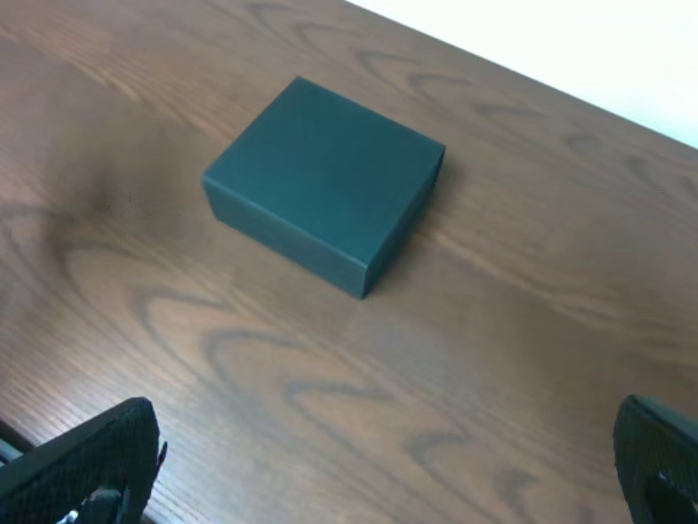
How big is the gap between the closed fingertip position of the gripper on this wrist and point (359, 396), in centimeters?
39.9

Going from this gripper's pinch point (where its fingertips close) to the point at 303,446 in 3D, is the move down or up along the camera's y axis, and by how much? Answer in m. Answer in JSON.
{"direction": "down", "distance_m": 0.143}

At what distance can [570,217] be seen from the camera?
1.922 ft

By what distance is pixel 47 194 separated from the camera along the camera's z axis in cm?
58.2

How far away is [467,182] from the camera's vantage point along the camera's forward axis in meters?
0.607

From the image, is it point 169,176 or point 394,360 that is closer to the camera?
point 394,360

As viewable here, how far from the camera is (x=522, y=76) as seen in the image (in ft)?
2.301

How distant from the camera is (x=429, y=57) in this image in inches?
28.02

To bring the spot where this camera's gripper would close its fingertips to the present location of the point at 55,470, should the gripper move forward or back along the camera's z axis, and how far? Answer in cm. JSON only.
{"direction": "back", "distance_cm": 2.4}

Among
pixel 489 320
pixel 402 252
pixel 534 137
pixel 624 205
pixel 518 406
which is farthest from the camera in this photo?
pixel 534 137

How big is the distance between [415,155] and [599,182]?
0.927 ft

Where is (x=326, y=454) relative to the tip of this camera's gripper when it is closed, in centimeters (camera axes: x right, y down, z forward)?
(-2.7, 15.0, 36.0)

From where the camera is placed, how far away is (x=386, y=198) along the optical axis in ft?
1.609

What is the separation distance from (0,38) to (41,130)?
7.67 inches

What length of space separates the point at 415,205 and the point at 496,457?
0.272 meters

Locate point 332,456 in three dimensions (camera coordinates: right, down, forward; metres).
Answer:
(-0.015, 0.186, 0.455)

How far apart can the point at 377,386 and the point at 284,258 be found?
0.179 metres

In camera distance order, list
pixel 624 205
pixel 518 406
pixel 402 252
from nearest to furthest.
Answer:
pixel 518 406 → pixel 402 252 → pixel 624 205

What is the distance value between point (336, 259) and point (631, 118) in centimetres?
52.7

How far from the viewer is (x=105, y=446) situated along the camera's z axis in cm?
8.2

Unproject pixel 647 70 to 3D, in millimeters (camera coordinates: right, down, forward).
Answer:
(414, -265, 620)

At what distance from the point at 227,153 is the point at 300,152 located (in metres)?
0.077

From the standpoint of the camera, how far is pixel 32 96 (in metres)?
0.652

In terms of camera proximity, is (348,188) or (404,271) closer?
(348,188)

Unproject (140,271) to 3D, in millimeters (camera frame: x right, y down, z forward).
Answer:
(-230, 10, 538)

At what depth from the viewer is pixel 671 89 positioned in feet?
2.039

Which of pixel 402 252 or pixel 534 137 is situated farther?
pixel 534 137
